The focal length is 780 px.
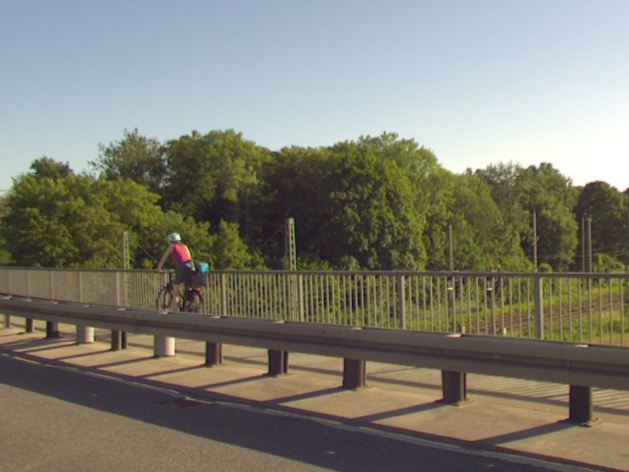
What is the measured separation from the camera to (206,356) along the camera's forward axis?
10.1m

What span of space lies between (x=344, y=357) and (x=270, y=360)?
9.57 ft

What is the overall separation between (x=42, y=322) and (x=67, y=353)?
1.31 metres

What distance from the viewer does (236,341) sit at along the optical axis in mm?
9199

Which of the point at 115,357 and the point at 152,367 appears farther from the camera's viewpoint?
the point at 115,357

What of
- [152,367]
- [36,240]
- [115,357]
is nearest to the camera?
[152,367]

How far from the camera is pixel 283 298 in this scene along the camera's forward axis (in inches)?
530

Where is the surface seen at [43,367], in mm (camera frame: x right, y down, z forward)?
(-3989, 1886, 12047)

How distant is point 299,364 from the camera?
9944mm

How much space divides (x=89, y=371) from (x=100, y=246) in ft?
225

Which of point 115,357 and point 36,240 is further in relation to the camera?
point 36,240

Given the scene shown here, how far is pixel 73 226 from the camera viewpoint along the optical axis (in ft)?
257

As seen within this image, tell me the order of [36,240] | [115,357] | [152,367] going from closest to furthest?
1. [152,367]
2. [115,357]
3. [36,240]

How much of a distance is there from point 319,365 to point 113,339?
5574mm

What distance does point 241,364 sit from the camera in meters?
10.4

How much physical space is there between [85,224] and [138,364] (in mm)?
70626

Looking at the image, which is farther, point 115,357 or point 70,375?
point 115,357

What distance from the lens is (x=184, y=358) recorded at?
11063 mm

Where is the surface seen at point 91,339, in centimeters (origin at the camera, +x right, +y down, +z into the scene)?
(-370, 168, 1351)

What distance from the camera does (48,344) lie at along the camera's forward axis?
1378 cm

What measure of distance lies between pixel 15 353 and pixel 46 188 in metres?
72.9

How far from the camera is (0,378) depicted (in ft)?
35.4

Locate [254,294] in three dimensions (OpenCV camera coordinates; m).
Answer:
(-1.04, 1.02, 14.00)
